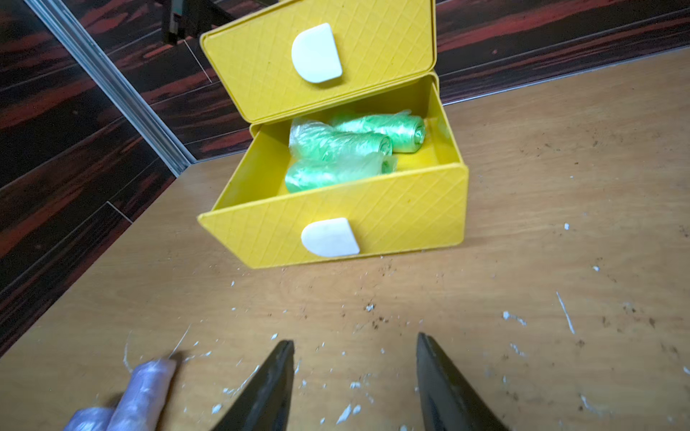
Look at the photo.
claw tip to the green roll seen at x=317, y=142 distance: 20.2 cm
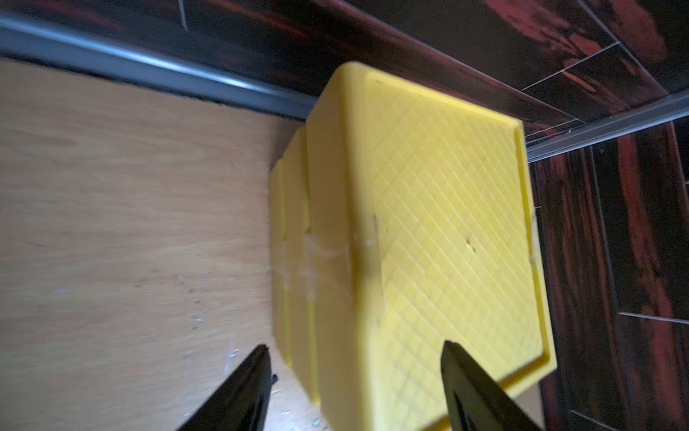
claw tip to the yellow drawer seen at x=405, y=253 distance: 5.8 cm
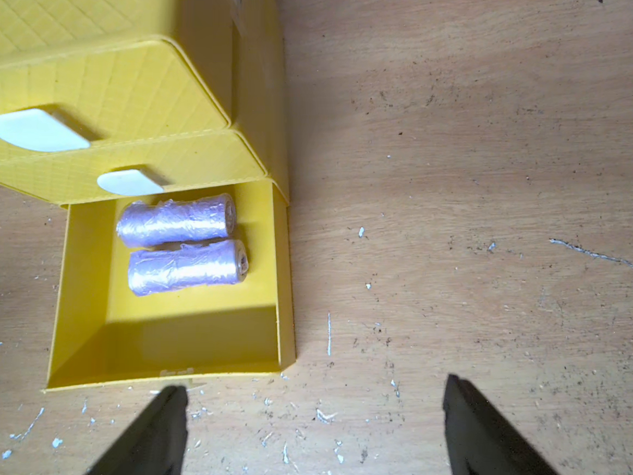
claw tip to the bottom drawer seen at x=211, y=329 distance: 25.9 cm
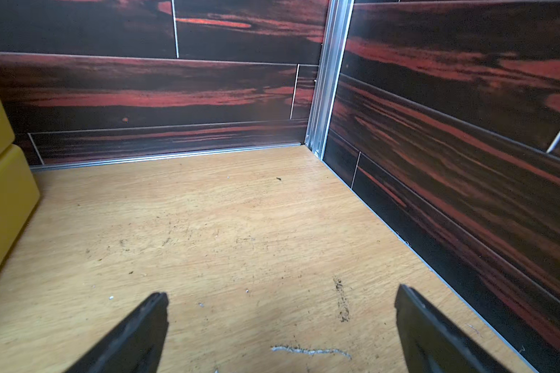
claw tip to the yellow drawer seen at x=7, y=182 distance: 32.7 cm
